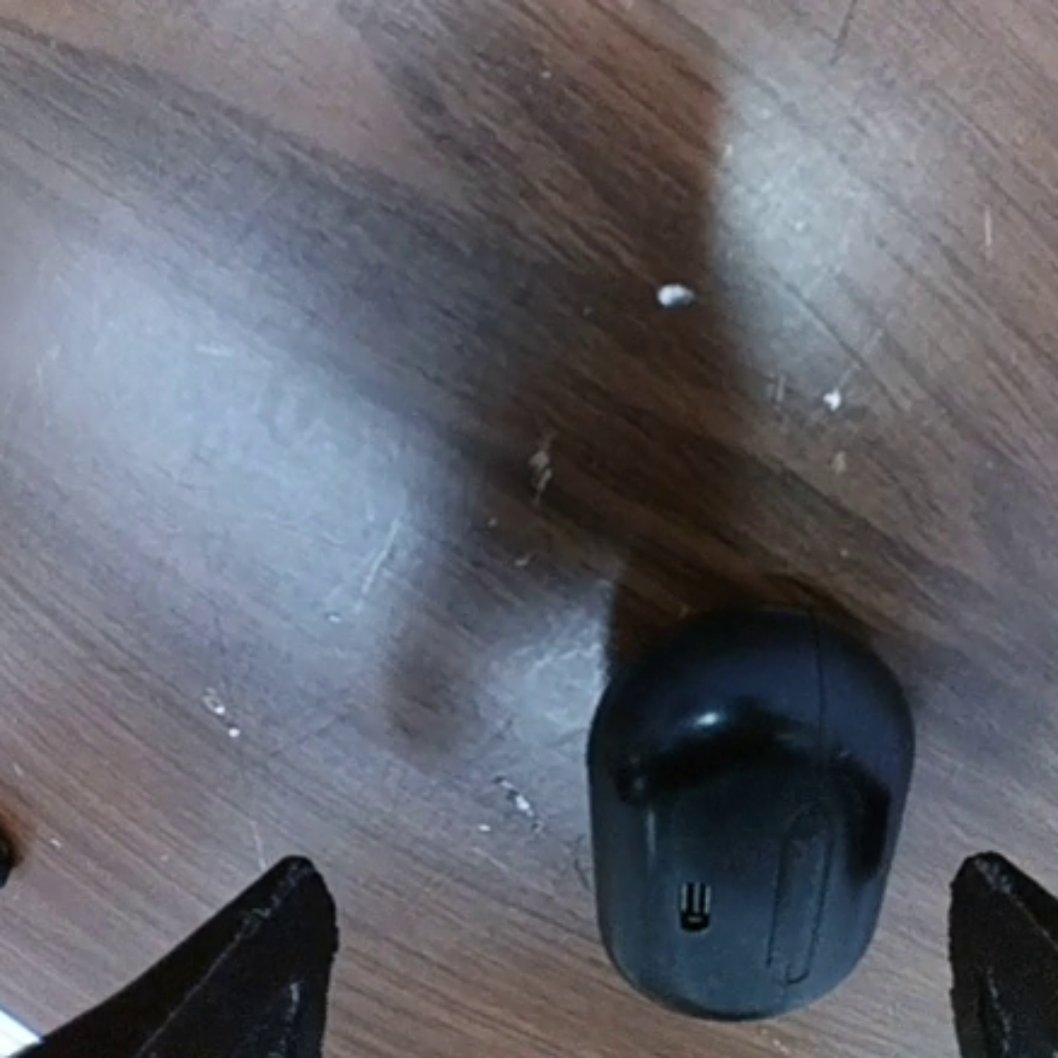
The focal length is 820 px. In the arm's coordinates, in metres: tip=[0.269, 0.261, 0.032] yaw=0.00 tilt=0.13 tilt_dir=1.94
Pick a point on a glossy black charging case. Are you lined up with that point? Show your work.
Glossy black charging case: at (752, 747)
Where the gripper would land: (641, 916)
Gap right in the image ≈ 0.013 m
Gap up in the image ≈ 0.026 m
Image right, in the arm's axes = (cos(yaw), sin(yaw)) = (cos(0.00), sin(0.00)) = (1.000, 0.000)
Image up, in the arm's axes = (-sin(yaw), cos(yaw)) = (0.000, 1.000)
Move = gap right × image right + gap up × image up = 0.013 × (1.000, 0.000) + 0.026 × (0.000, 1.000) = (0.013, 0.026) m
Target = tip + move = (0.269, 0.261) + (0.013, 0.026) = (0.282, 0.287) m
Distance to move = √(0.013² + 0.026²) = 0.029 m
Lined up (within 0.02 m)? 0.029 ≥ 0.02, so no
